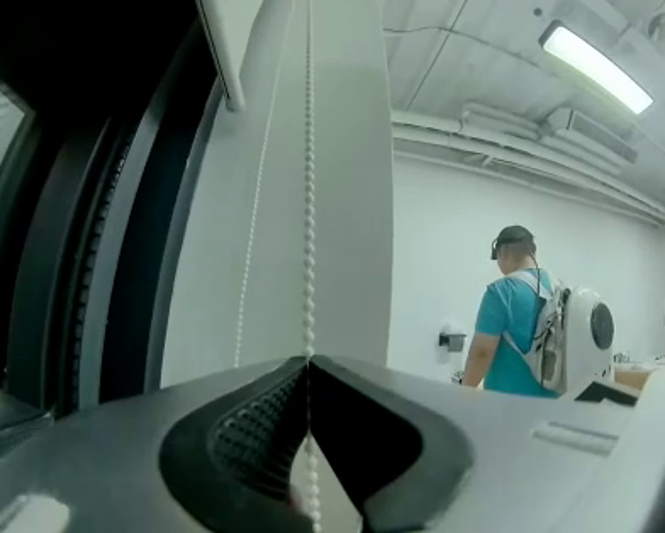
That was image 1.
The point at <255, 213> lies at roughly 26.4 cm from the camera.
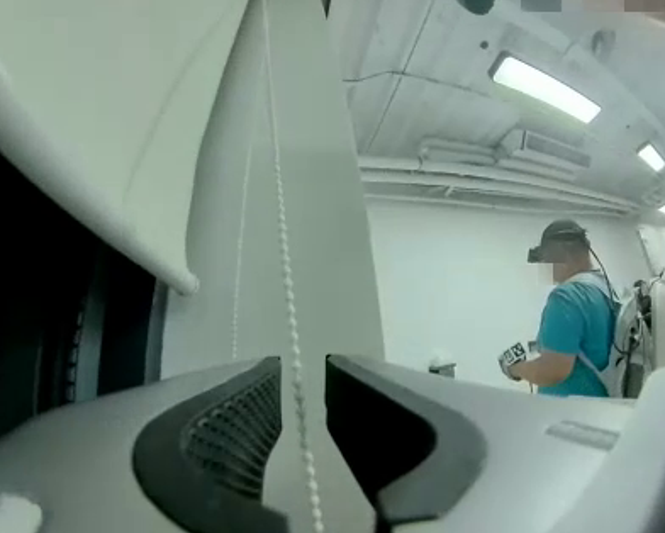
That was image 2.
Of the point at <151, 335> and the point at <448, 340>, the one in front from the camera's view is the point at <151, 335>.
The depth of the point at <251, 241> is 27.9 cm.
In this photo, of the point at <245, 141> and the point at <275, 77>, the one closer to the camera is the point at <245, 141>.
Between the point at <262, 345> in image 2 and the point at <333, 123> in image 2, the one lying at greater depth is the point at <333, 123> in image 2.
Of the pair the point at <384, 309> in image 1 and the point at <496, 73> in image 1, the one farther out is the point at <496, 73> in image 1.
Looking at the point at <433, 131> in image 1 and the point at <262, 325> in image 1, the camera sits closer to the point at <262, 325> in image 1.
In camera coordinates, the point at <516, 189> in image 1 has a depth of 229.6 cm.
